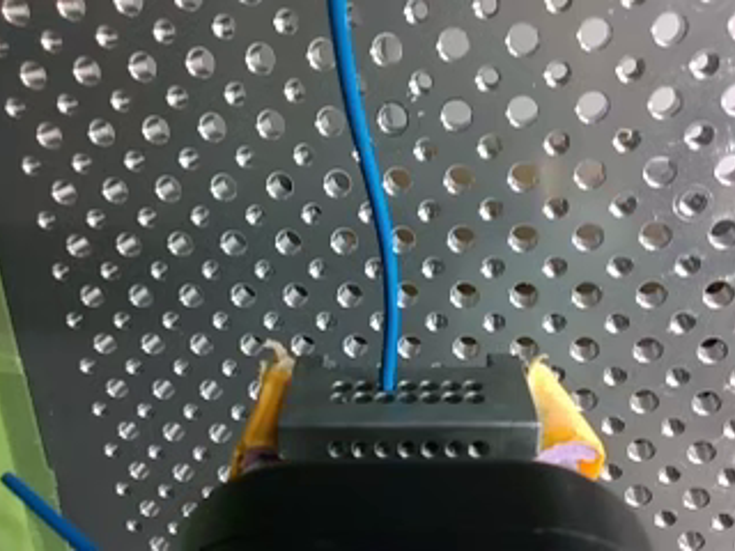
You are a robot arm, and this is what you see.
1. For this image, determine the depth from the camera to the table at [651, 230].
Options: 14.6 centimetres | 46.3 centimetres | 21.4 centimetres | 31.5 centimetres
21.4 centimetres
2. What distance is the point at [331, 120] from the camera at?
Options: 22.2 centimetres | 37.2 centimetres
22.2 centimetres
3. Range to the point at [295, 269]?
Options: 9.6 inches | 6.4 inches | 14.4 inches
9.6 inches
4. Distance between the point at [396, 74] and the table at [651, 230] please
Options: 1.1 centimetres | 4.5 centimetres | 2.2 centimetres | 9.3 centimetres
9.3 centimetres
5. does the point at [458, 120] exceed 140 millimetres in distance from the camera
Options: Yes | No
Yes
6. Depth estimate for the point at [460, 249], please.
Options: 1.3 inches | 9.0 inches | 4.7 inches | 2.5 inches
9.0 inches
